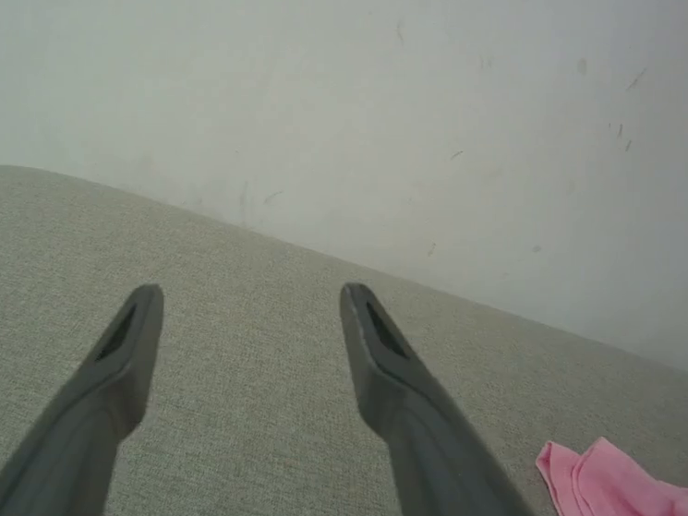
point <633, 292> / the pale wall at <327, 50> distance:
51.2 cm
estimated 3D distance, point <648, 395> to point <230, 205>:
48.6 cm
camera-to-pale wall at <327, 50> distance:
50.7 cm
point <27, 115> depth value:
53.6 cm
